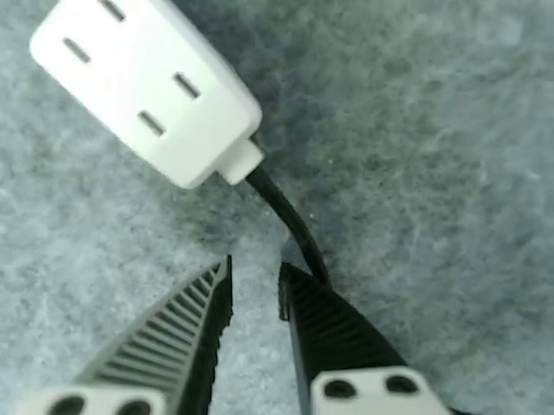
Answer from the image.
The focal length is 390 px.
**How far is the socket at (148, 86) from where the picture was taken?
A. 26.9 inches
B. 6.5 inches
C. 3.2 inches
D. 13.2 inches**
C

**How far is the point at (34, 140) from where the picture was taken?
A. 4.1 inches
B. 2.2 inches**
A

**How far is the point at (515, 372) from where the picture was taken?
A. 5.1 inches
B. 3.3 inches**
A

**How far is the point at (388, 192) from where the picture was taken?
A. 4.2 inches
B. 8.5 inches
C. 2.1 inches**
A

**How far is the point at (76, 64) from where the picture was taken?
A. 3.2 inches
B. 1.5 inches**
A

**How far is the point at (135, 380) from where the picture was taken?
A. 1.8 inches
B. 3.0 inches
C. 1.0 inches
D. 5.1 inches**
B

